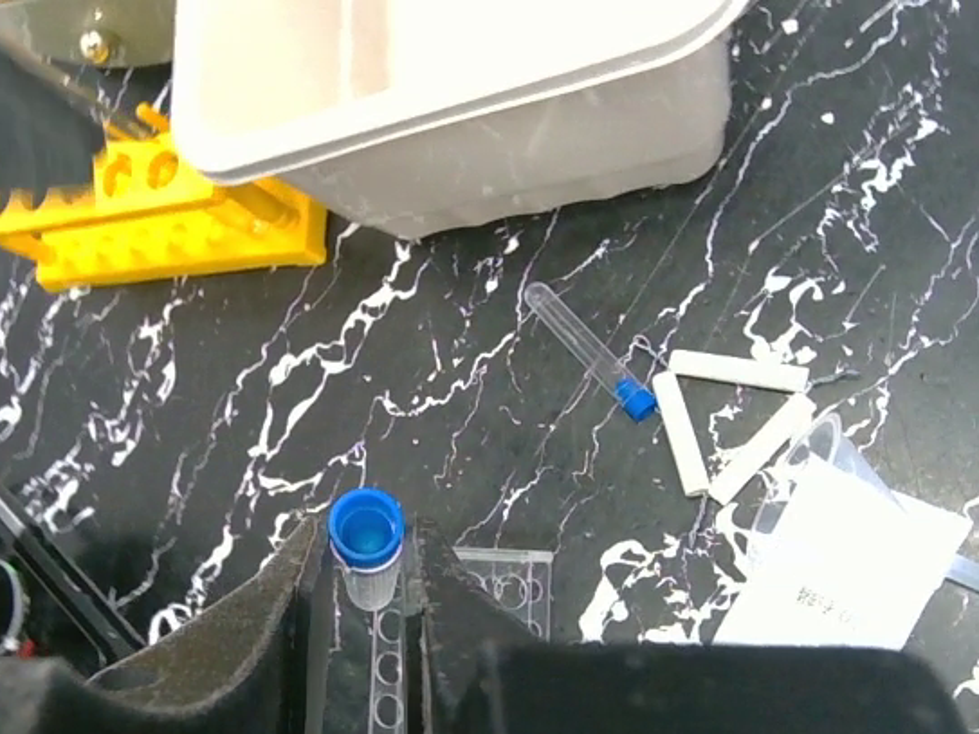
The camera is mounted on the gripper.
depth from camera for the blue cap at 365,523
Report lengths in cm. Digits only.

13.5

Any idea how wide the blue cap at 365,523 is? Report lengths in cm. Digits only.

1.3

